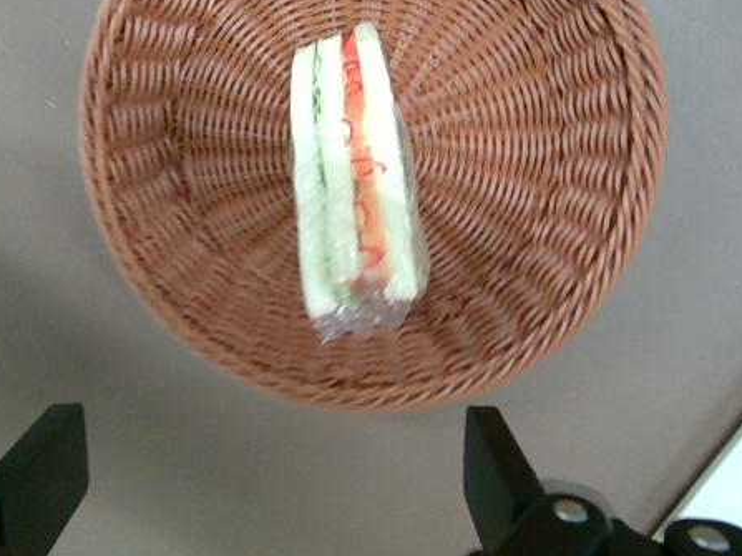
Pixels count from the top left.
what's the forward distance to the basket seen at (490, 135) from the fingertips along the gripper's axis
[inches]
7.8in
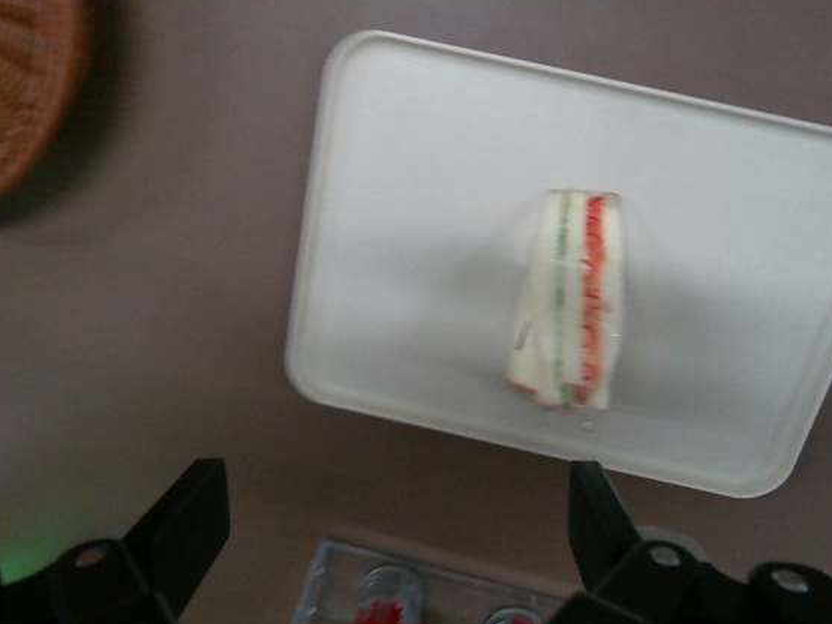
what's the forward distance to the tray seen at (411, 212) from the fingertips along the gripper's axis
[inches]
9.9in
